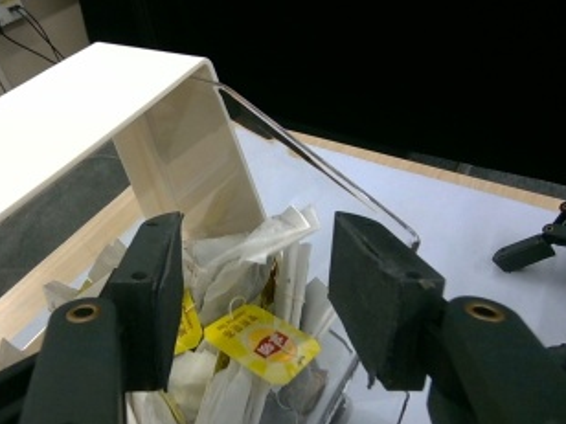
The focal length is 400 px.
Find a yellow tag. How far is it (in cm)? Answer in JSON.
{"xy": [261, 342], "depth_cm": 12.3}
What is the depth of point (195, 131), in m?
0.177
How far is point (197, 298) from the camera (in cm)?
15.5
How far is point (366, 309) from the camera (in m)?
0.086
